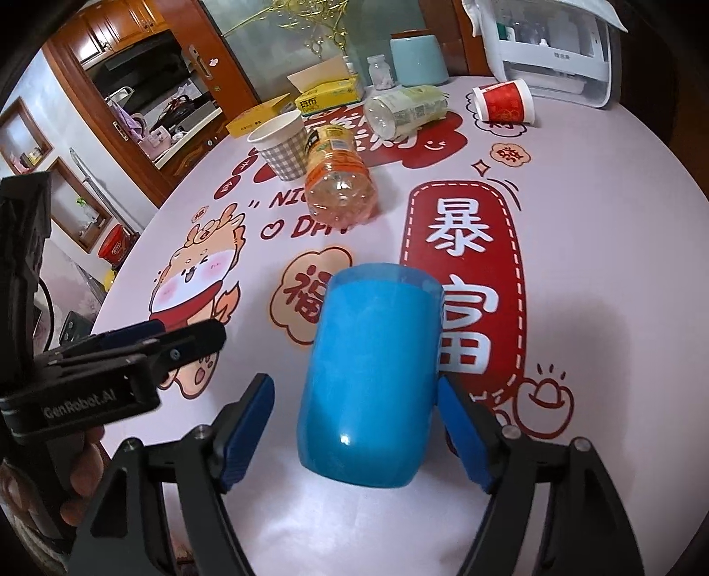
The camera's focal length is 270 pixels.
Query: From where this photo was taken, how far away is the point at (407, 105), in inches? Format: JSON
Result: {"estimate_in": 10.5}
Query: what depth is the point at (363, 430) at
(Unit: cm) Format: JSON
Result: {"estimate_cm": 10.2}
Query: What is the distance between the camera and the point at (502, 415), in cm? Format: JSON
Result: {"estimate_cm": 13.2}
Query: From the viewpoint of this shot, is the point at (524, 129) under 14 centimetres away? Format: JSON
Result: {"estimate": false}
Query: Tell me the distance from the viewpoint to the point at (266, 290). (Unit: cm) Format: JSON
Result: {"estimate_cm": 24.0}
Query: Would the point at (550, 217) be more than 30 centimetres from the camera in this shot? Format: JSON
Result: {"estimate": false}
